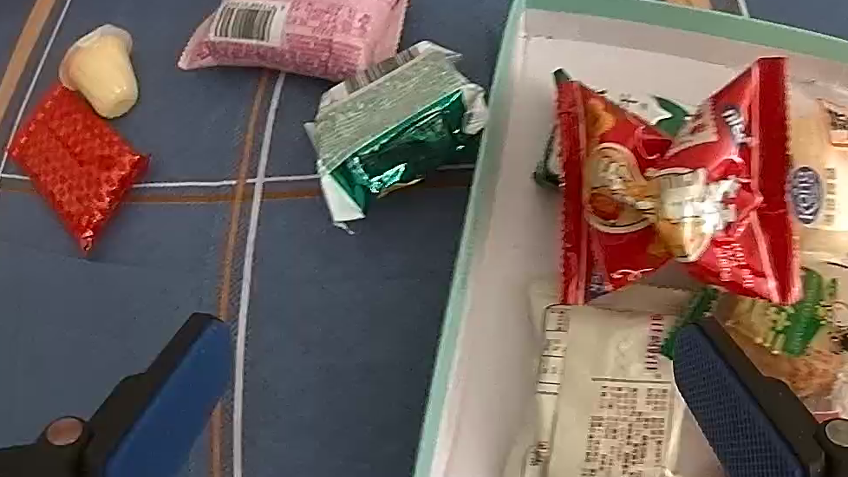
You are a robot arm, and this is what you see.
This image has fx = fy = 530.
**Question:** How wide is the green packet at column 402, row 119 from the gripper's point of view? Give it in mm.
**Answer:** The green packet at column 402, row 119: about 62 mm.

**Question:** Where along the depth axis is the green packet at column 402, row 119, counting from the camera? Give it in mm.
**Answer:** It's roughly 181 mm from the lens.

